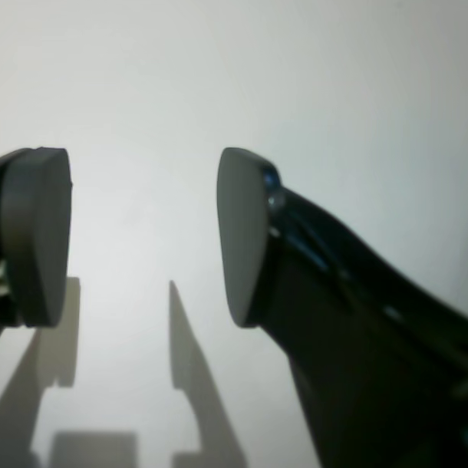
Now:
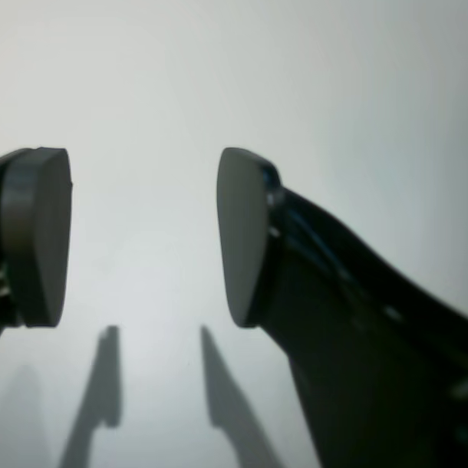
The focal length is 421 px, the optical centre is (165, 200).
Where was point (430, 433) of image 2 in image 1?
on the gripper
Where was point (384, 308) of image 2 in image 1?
on the gripper
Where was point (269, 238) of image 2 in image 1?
on the gripper
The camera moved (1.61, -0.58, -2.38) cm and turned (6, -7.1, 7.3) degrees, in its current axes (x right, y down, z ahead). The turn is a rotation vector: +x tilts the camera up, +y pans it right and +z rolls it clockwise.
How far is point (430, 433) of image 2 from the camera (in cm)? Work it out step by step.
Match in image 1: it moves with the camera, so can't triangulate
Depth: about 5.0 cm
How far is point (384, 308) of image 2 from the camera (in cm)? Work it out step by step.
Match in image 1: it moves with the camera, so can't triangulate
Depth: about 5.9 cm
